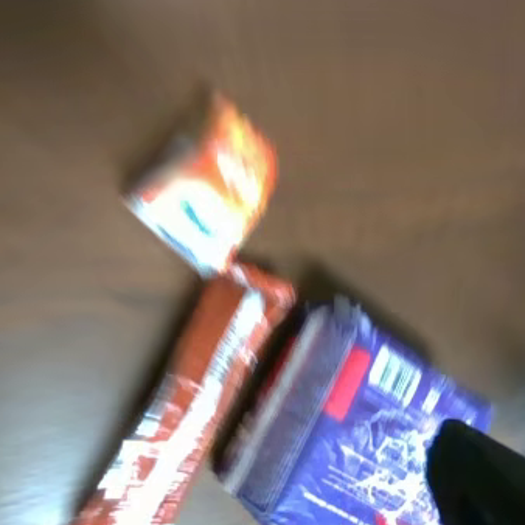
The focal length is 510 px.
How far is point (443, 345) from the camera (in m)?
0.353
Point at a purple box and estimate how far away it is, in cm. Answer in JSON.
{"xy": [325, 457], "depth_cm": 25.1}
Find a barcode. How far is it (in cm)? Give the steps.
Position in the image: (395, 375)
Endpoints: (384, 392), (405, 359)
Apparent span = √((405 − 384)² + (392 − 359)²) = 39 px
Actual span ≈ 2.1 cm
Distance = focal length × actual span ÷ apparent span = 510 × 2.1 ÷ 39 = 27.5 cm
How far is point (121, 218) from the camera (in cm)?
26.6
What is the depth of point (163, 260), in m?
0.276
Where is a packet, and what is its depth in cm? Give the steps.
Position in the image: (198, 199)
Endpoints: (165, 240), (259, 134)
Apparent span = √((259 − 165)² + (240 − 134)²) = 142 px
Actual span ≈ 7.4 cm
Distance = focal length × actual span ÷ apparent span = 510 × 7.4 ÷ 142 = 26.6 cm
